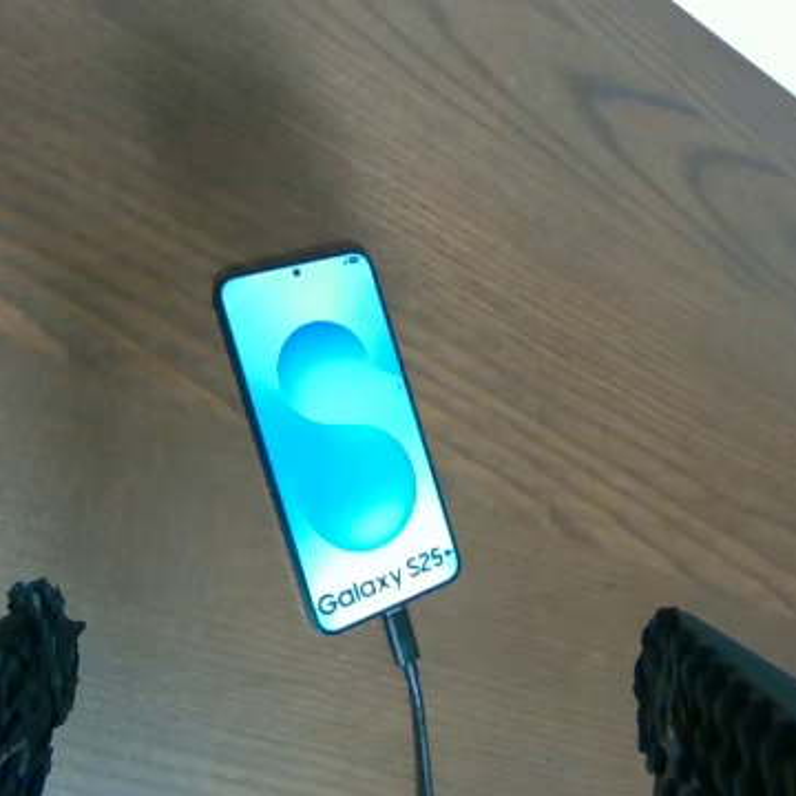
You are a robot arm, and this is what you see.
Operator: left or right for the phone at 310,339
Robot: left
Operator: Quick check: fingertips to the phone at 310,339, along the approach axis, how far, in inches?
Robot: 8.6
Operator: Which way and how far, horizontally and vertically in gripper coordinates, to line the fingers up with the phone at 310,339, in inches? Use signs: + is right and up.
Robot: -0.8, -1.6
